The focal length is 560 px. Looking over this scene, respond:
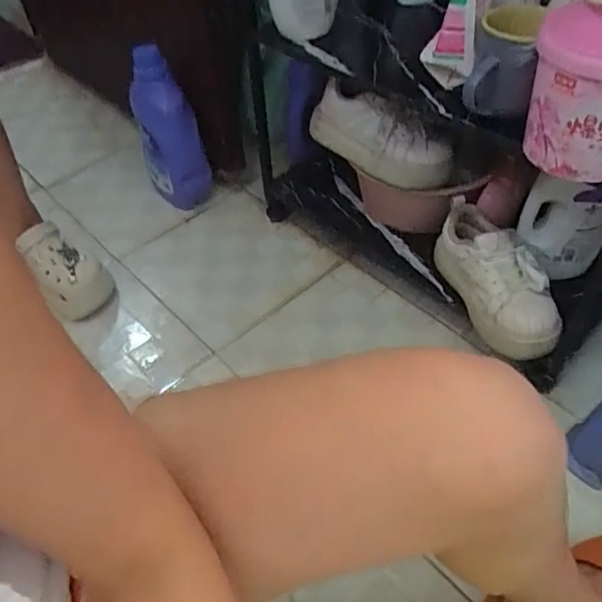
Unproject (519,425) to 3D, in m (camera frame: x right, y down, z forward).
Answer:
(0.107, 0.061, 0.275)

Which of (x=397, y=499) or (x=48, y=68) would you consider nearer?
(x=397, y=499)

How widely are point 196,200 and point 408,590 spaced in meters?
0.76

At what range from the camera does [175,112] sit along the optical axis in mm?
986

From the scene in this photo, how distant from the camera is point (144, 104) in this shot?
98.3 centimetres

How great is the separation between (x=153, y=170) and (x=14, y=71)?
0.71 m

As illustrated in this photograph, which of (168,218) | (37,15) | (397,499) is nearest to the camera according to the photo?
(397,499)

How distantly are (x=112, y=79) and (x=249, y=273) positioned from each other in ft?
1.64

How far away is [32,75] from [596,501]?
5.064 ft

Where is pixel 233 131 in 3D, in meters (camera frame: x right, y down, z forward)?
(-0.122, -0.305, 1.005)

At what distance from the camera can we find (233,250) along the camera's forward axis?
3.322 ft

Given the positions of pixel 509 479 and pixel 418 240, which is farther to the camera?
pixel 418 240

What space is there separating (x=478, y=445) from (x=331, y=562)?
0.342 feet

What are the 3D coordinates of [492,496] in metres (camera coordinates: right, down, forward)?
(0.097, 0.099, 0.284)

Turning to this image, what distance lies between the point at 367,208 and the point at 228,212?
0.897 feet

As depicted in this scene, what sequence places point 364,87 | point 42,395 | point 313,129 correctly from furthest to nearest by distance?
point 313,129, point 364,87, point 42,395

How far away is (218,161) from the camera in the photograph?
43.13 inches

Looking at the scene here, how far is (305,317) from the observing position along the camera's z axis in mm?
910

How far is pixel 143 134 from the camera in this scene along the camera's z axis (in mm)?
1037

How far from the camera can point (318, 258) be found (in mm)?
1037

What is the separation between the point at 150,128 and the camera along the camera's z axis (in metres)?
1.00

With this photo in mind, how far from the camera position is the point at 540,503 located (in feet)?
1.03
